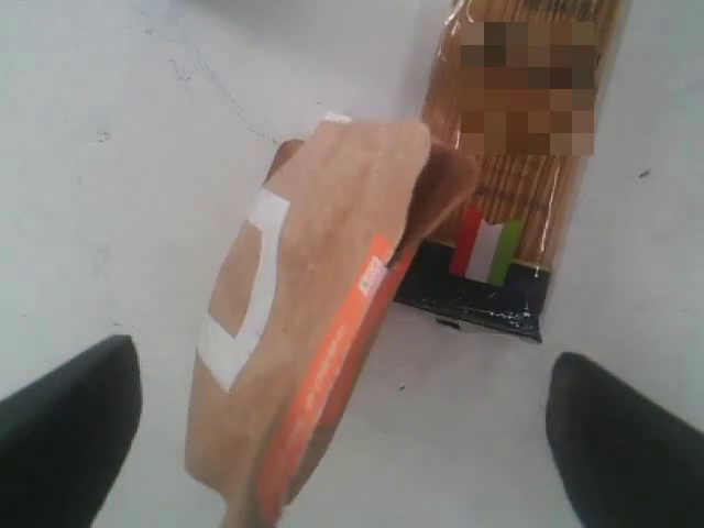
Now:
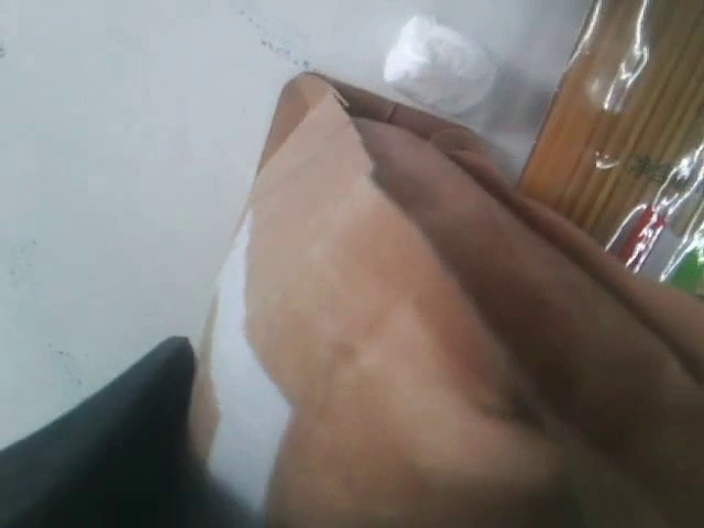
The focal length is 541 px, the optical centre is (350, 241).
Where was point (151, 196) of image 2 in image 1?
[180, 233]
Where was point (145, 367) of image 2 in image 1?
on the gripper
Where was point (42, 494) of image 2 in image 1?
on the gripper
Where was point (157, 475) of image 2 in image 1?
on the gripper
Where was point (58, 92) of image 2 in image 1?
[135, 176]
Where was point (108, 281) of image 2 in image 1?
[150, 287]
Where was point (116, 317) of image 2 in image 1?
[153, 312]
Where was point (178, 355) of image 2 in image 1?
on the gripper
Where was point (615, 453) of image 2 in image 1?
on the gripper
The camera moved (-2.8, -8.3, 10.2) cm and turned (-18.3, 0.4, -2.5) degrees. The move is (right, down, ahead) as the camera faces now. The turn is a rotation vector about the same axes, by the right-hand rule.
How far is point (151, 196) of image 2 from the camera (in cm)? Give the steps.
Same point in image 1: (180, 233)
Lens distortion: small
Corrected for the turn = (180, 233) rotated by (18.3, -0.4, 2.5) degrees = (170, 45)
Parallax in y = 45 − 196 = -151 px
Pixels from centre = 45 − 241 = -196 px
Depth = (focal length × move down − pixels from centre × move ahead) / parallax = (541 × (-8.3) − (-196) × 10.2) / (-151) = (-4490.3 − (-1999.2)) / (-151) = -2491.1 / (-151) = 16.5 cm
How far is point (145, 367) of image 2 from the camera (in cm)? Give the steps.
Same point in image 1: it moves with the camera, so can't triangulate
Estimated depth ≈ 10.0 cm
